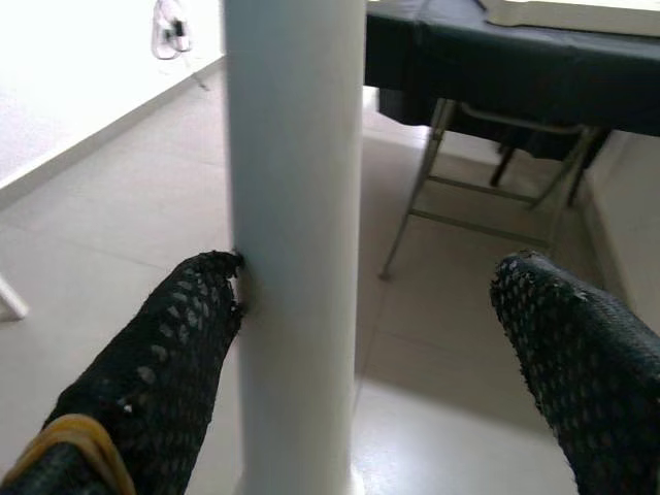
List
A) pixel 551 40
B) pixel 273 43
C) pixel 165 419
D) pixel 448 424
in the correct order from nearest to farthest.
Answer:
pixel 165 419 → pixel 273 43 → pixel 551 40 → pixel 448 424

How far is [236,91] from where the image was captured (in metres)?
0.086

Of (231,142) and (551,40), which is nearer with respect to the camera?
(231,142)

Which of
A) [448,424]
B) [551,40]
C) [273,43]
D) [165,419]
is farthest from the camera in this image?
[448,424]

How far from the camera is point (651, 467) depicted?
0.055 meters

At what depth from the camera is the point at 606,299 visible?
2.86 inches

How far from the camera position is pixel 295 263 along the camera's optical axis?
0.096m

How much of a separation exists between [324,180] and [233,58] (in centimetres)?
3.0

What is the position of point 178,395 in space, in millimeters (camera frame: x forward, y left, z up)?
(64, 22, -23)

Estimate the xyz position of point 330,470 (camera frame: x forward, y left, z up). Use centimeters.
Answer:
(11.7, -0.2, -6.4)

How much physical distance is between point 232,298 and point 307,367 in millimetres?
31

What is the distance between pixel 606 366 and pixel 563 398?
11mm

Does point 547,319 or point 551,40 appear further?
point 551,40

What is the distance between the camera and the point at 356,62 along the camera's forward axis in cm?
8.9

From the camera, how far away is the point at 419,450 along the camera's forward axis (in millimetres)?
852

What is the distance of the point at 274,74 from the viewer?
3.26 inches

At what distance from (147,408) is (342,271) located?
0.182 ft

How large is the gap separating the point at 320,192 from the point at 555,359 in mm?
55

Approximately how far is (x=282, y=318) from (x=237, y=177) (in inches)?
1.34

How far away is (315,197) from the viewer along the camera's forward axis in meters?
0.092

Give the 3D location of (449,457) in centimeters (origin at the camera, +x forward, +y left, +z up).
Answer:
(84.5, -25.4, -43.8)

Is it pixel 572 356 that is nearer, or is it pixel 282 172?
pixel 572 356

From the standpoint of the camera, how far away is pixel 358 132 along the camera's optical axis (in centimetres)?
9.4
